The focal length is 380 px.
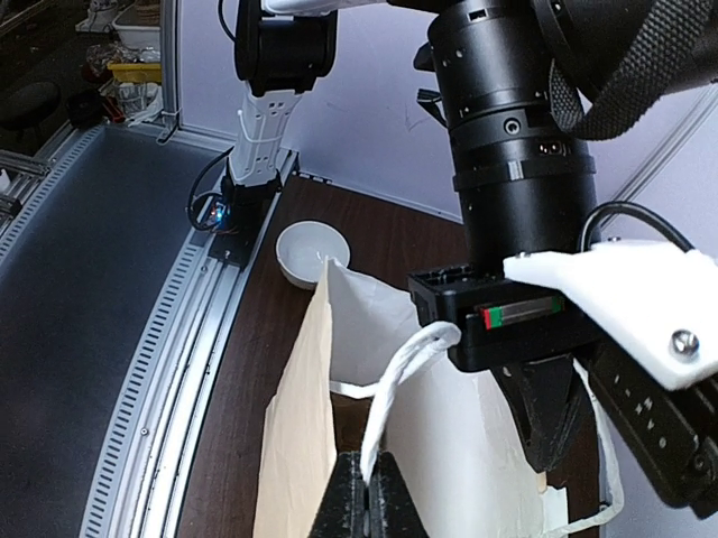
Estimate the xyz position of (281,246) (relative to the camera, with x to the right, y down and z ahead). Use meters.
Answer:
(-0.131, -0.031, 0.588)

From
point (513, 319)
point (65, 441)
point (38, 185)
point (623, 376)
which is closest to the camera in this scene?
point (623, 376)

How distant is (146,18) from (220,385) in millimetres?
844

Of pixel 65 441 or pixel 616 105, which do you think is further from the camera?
pixel 65 441

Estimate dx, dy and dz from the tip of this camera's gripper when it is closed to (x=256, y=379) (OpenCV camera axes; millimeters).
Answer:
(-157, 108, 423)

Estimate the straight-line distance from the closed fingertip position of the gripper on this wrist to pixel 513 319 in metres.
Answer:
0.063

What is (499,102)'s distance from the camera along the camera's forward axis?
11.8cm

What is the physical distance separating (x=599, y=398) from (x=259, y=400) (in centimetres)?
49.2

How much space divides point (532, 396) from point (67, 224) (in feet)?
2.438

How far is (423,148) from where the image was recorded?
2.458ft

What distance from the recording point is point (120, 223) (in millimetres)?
580

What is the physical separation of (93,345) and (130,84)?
66.1cm

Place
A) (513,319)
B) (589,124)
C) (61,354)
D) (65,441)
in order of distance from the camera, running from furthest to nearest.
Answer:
(61,354) > (65,441) > (513,319) > (589,124)

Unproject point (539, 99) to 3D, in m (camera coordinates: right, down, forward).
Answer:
(0.060, -0.057, 0.113)

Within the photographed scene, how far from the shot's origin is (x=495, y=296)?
0.375 ft

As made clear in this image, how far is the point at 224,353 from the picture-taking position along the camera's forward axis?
522 millimetres

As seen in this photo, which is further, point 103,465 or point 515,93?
point 103,465

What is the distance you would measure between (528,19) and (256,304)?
1.786 ft

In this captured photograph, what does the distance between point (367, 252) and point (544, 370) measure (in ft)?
1.922

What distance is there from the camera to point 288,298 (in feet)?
1.975

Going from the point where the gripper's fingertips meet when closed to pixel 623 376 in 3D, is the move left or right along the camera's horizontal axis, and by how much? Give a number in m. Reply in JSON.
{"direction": "right", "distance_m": 0.058}

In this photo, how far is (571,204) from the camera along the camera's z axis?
0.386 ft

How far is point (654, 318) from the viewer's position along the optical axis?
0.065 metres

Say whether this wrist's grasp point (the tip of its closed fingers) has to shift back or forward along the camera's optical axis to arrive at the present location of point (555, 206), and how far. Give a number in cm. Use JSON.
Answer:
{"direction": "forward", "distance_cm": 2.5}

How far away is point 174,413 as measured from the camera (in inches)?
17.77

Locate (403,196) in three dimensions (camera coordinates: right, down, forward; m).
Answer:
(0.089, -0.159, 0.863)

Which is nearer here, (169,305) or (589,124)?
(589,124)
